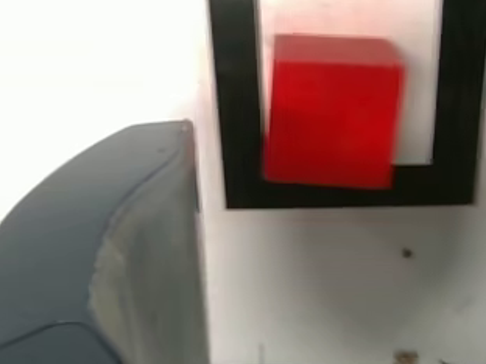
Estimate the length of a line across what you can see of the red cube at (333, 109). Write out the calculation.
True size ≈ 3.8 cm
Endpoints: (271, 104), (398, 116)
Size in pixels = √((398 − 271)² + (116 − 104)²) = 128 px
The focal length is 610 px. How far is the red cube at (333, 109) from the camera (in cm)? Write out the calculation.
Depth = focal length × true size / size in pixels = 610 × 3.8 / 128 = 18.1 cm
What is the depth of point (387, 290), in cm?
25.6
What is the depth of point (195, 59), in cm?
22.7
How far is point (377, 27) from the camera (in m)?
0.211
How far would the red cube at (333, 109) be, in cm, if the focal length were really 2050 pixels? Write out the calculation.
Depth = focal length × true size / size in pixels = 2050 × 3.8 / 128 = 60.9 cm
